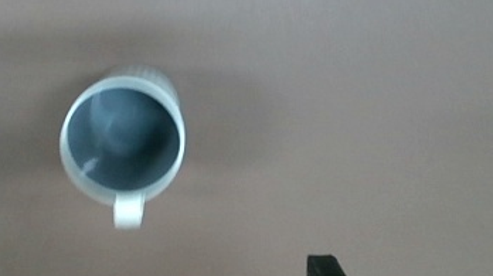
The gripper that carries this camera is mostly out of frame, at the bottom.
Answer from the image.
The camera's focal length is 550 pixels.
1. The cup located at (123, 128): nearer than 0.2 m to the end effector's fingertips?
no
